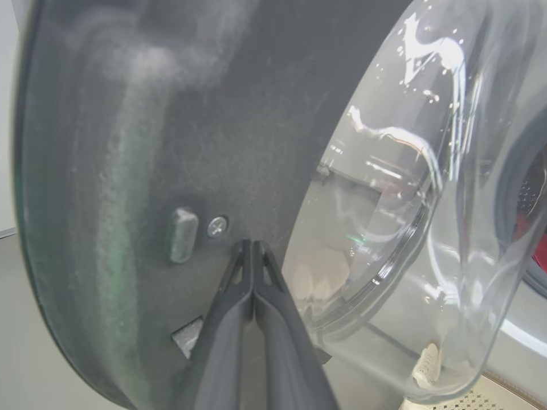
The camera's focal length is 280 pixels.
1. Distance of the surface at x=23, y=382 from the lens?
approximately 40.6 centimetres
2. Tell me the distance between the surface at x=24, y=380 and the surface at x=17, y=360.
approximately 4.5 centimetres
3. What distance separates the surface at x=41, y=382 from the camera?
approximately 41.3 centimetres
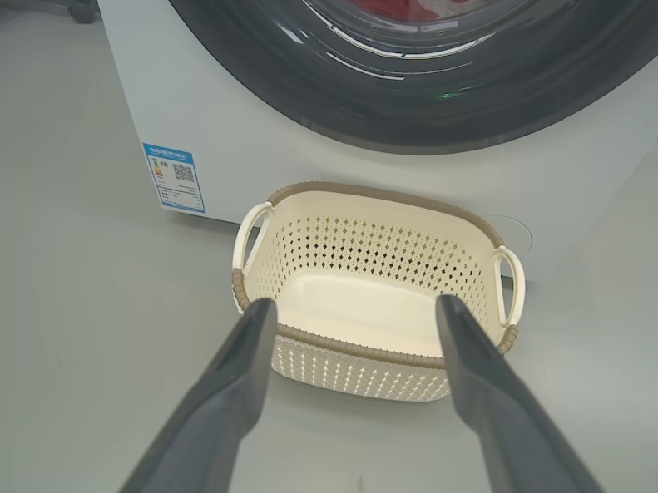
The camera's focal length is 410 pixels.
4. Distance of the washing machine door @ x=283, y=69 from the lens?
approximately 38.7 centimetres
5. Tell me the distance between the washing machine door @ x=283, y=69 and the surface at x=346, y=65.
approximately 5.9 centimetres
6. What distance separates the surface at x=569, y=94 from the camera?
approximately 33.5 centimetres
